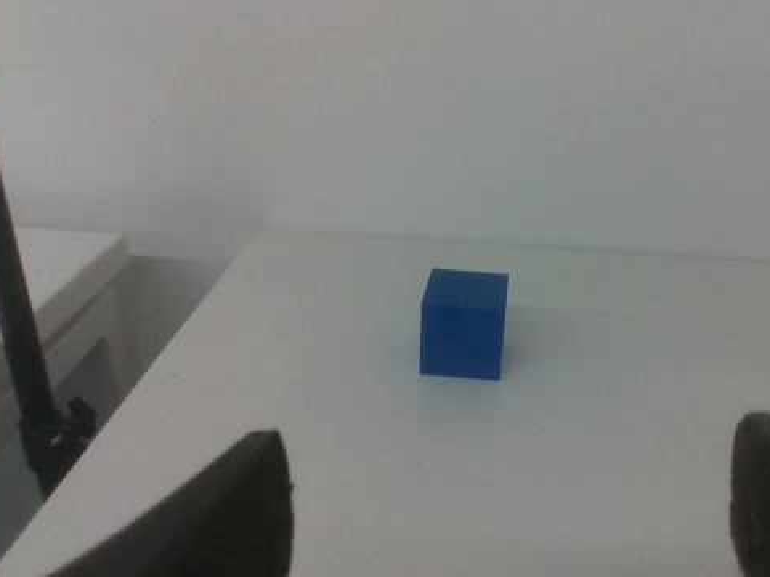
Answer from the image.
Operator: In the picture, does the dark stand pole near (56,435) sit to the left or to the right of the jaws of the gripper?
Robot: left
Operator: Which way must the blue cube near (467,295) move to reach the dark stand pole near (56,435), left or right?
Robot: left
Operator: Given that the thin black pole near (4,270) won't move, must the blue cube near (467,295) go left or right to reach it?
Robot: left
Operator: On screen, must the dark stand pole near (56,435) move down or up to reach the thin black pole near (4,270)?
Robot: up
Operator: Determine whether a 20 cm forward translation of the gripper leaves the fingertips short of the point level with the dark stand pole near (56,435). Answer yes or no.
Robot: yes
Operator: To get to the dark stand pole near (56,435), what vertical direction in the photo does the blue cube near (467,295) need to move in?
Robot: down
